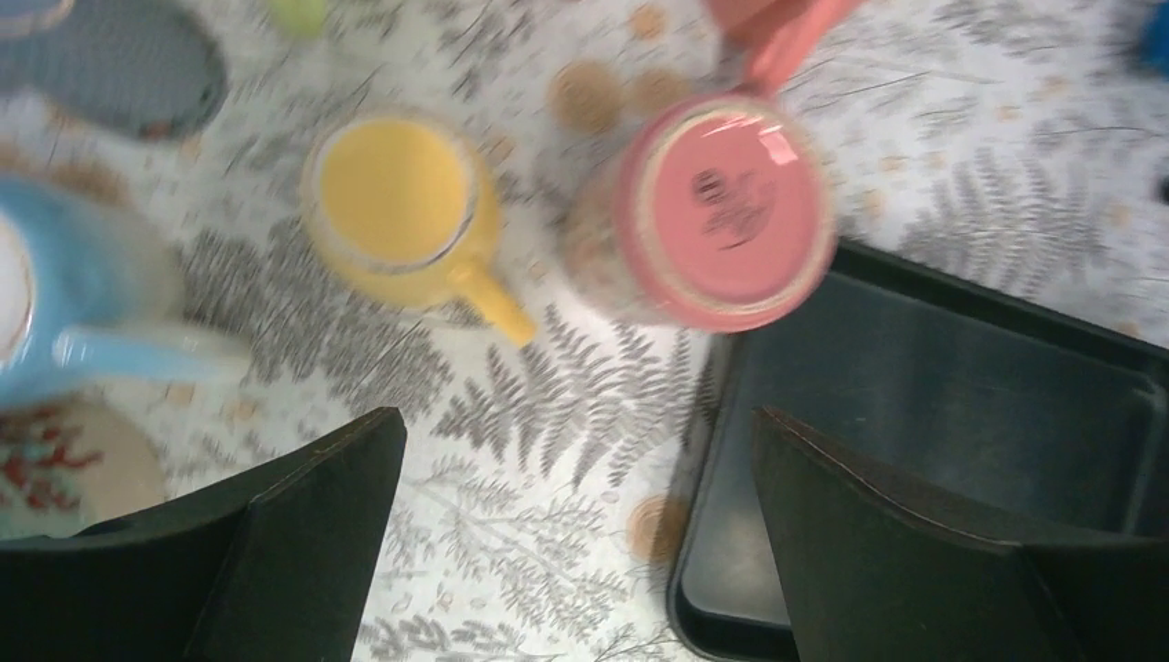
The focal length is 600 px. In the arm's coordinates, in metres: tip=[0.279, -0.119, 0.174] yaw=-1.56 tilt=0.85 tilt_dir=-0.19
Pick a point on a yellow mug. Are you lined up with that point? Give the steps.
Yellow mug: pixel (403, 226)
Spot straight below the gripper: (513, 358)
Offset right in the picture ≈ -0.046 m
Offset up in the picture ≈ 0.054 m
Picture right, in the arm's axes = (cos(yaw), sin(yaw)) = (cos(-1.56), sin(-1.56)) = (0.011, -1.000)
Picture up, in the arm's axes = (-sin(yaw), cos(yaw)) = (1.000, 0.011)
Move = offset right · picture right + offset up · picture up = -0.046 · (0.011, -1.000) + 0.054 · (1.000, 0.011) = (0.053, 0.047) m
New position = tip + move = (0.279, -0.119) + (0.053, 0.047) = (0.332, -0.072) m
Distance to move = √(0.053² + 0.047²) = 0.071 m
Lined up (within 0.02 m)? 0.071 ≥ 0.02, so no
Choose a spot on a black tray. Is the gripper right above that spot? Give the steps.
Black tray: pixel (980, 389)
Spot straight below the gripper: (513, 358)
Offset right in the picture ≈ 0.293 m
Offset up in the picture ≈ -0.024 m
Picture right, in the arm's axes = (cos(yaw), sin(yaw)) = (cos(-1.56), sin(-1.56)) = (0.011, -1.000)
Picture up, in the arm's axes = (-sin(yaw), cos(yaw)) = (1.000, 0.011)
Move = offset right · picture right + offset up · picture up = 0.293 · (0.011, -1.000) + (-0.024) · (1.000, 0.011) = (-0.021, -0.293) m
New position = tip + move = (0.279, -0.119) + (-0.021, -0.293) = (0.258, -0.412) m
Distance to move = √((-0.021)² + (-0.293)²) = 0.294 m
Lined up (within 0.02 m)? 0.294 ≥ 0.02, so no
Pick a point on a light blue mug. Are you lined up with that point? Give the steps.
Light blue mug: pixel (91, 276)
Spot straight below the gripper: (513, 358)
Offset right in the picture ≈ -0.158 m
Offset up in the picture ≈ 0.038 m
Picture right, in the arm's axes = (cos(yaw), sin(yaw)) = (cos(-1.56), sin(-1.56)) = (0.011, -1.000)
Picture up, in the arm's axes = (-sin(yaw), cos(yaw)) = (1.000, 0.011)
Move = offset right · picture right + offset up · picture up = -0.158 · (0.011, -1.000) + 0.038 · (1.000, 0.011) = (0.036, 0.158) m
New position = tip + move = (0.279, -0.119) + (0.036, 0.158) = (0.315, 0.039) m
Distance to move = √(0.036² + 0.158²) = 0.162 m
Lined up (within 0.02 m)? 0.162 ≥ 0.02, so no
